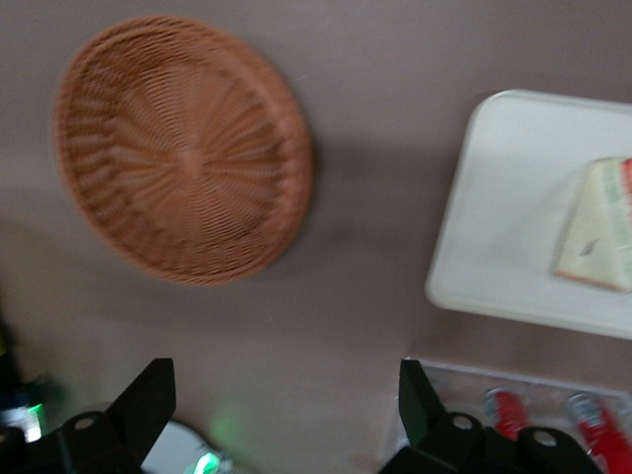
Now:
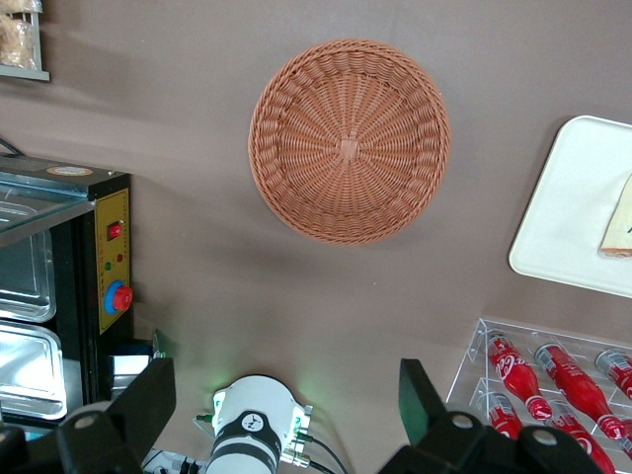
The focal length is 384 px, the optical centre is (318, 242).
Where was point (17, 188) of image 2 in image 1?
out of view
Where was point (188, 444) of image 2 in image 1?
out of view
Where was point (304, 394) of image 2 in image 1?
[218, 439]
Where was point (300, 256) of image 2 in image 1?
[175, 291]
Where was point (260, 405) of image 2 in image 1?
[149, 462]
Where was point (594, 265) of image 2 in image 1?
[548, 292]
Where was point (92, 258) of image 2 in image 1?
out of view
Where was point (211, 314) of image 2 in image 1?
[97, 356]
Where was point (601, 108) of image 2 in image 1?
[533, 77]
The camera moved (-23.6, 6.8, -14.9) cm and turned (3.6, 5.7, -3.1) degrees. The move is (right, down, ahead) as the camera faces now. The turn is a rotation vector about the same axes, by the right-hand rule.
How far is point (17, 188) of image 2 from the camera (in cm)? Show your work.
Match in image 1: out of view, so can't triangulate
Depth ≈ 53.4 cm
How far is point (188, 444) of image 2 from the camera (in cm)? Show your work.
Match in image 1: out of view, so can't triangulate
Depth ≈ 84.6 cm
